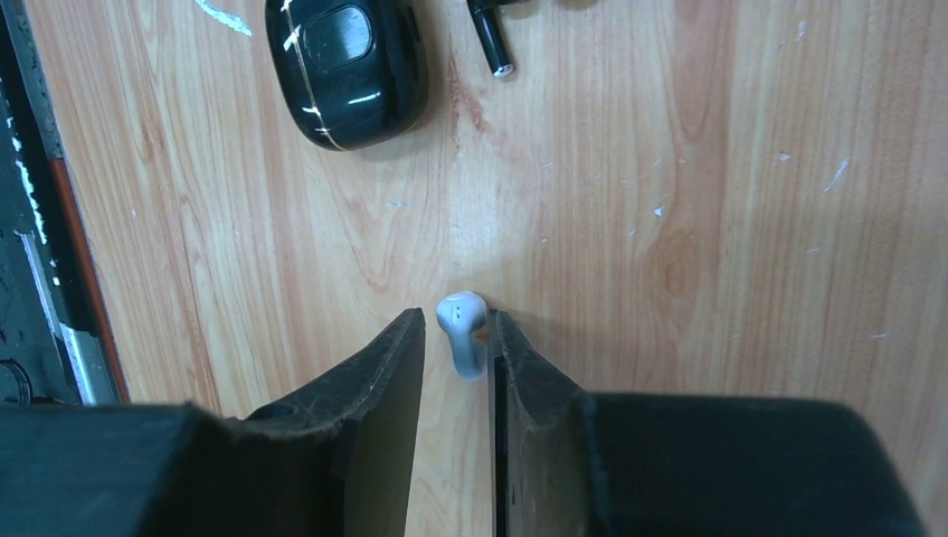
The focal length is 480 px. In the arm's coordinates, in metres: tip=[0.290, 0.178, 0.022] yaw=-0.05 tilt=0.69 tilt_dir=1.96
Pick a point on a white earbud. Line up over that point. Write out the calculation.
White earbud: at (462, 308)
Going straight down, the gripper lands at: (451, 322)
Offset right in the image ≈ 0.003 m
Offset up in the image ≈ 0.004 m
Image right, in the arm's axes = (cos(yaw), sin(yaw)) = (cos(-0.05), sin(-0.05)) = (0.999, -0.050)
Image up, in the arm's axes = (-sin(yaw), cos(yaw)) = (0.050, 0.999)
Move = offset right · image right + offset up · image up = 0.003 · (0.999, -0.050) + 0.004 · (0.050, 0.999) = (0.003, 0.004) m
Target = tip + move = (0.290, 0.178) + (0.003, 0.004) = (0.293, 0.182) m
Distance to move = √(0.003² + 0.004²) = 0.005 m
Lined up to begin with (within 0.02 m)? 0.005 < 0.02, so yes
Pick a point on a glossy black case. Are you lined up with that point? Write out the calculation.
Glossy black case: at (357, 97)
Going straight down, the gripper lands at: (451, 322)
Offset right in the image ≈ -0.021 m
Offset up in the image ≈ 0.067 m
Image right, in the arm's axes = (cos(yaw), sin(yaw)) = (cos(-0.05), sin(-0.05)) = (0.999, -0.050)
Image up, in the arm's axes = (-sin(yaw), cos(yaw)) = (0.050, 0.999)
Move = offset right · image right + offset up · image up = -0.021 · (0.999, -0.050) + 0.067 · (0.050, 0.999) = (-0.018, 0.068) m
Target = tip + move = (0.290, 0.178) + (-0.018, 0.068) = (0.272, 0.246) m
Distance to move = √((-0.018)² + 0.068²) = 0.070 m
Lined up (within 0.02 m)? 0.070 ≥ 0.02, so no
